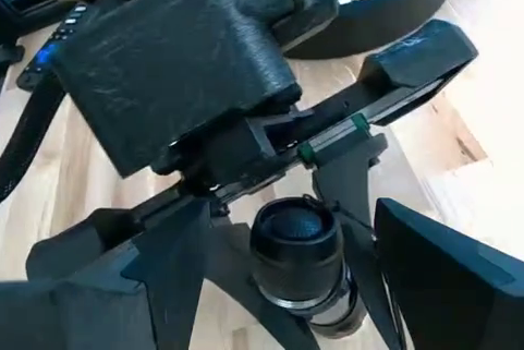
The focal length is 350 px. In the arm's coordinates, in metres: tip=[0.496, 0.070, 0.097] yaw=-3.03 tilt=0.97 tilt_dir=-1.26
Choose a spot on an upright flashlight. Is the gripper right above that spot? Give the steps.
Upright flashlight: at (300, 252)
Going straight down, the gripper lands at: (305, 229)
Gap right in the image ≈ -0.002 m
Gap up in the image ≈ -0.009 m
Image right, in the arm's axes = (cos(yaw), sin(yaw)) = (cos(-3.03), sin(-3.03)) = (-0.994, -0.111)
Image up, in the arm's axes = (-sin(yaw), cos(yaw)) = (0.111, -0.994)
Move = gap right · image right + gap up · image up = -0.002 · (-0.994, -0.111) + (-0.009) · (0.111, -0.994) = (0.001, 0.009) m
New position = tip + move = (0.496, 0.070) + (0.001, 0.009) = (0.497, 0.079) m
Length of the move = √(0.001² + 0.009²) = 0.009 m
Lined up (within 0.02 m)? 0.009 < 0.02, so yes
